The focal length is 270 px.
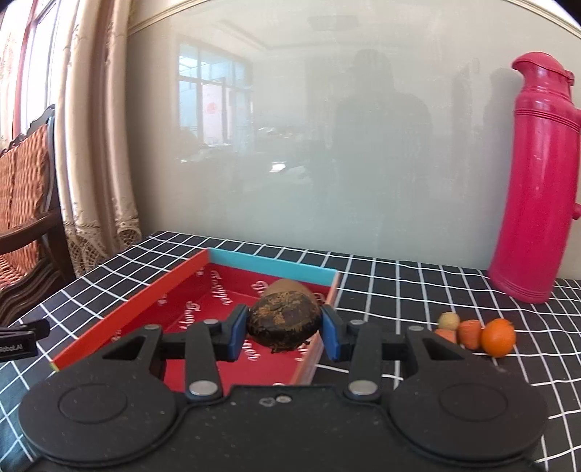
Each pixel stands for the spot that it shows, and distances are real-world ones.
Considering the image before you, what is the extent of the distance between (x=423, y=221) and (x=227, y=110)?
0.426m

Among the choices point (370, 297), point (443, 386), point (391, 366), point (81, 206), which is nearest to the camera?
point (443, 386)

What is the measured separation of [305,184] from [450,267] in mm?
301

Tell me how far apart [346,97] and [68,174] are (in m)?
0.622

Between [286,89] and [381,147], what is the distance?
0.650 ft

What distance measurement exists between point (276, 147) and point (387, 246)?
273 mm

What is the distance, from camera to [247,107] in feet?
1.523

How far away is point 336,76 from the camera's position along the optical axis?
391 millimetres

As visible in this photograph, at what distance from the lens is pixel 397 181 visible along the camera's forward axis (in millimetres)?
425

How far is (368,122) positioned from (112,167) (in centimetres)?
56.1

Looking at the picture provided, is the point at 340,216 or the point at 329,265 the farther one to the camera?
the point at 340,216

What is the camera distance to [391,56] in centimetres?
34.5

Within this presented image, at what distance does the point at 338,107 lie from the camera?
0.413 meters

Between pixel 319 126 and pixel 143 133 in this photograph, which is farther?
pixel 143 133

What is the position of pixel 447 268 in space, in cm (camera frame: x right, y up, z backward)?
(27.6, -3.8, -39.7)

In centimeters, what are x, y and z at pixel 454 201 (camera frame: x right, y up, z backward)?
(29.4, 7.8, -39.9)

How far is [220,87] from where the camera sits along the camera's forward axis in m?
0.464

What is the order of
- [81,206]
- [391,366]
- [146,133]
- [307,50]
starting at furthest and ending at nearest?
[146,133] → [81,206] → [307,50] → [391,366]

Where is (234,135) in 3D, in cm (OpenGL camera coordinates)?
(-9.9, 21.9, -49.4)

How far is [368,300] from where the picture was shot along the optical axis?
33.5 cm

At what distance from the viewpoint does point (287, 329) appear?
0.114 m

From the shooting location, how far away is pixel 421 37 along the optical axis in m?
0.310

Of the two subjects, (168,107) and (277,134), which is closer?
(277,134)
